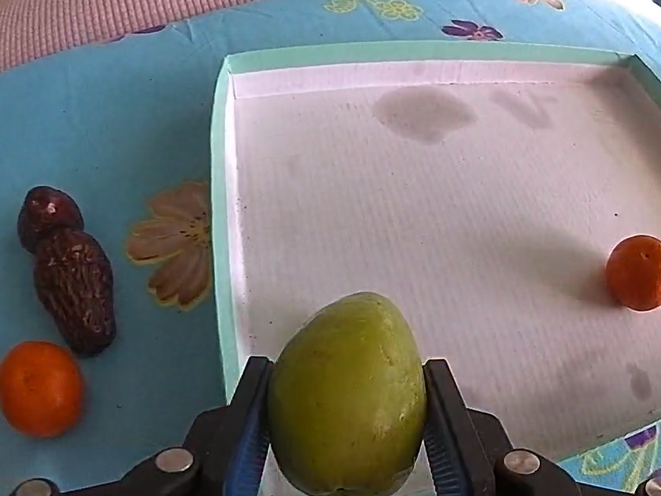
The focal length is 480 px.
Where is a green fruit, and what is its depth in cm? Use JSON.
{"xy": [348, 382], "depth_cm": 9.7}
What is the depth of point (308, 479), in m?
0.093
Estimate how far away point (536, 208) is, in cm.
23.4
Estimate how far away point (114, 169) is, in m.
0.242
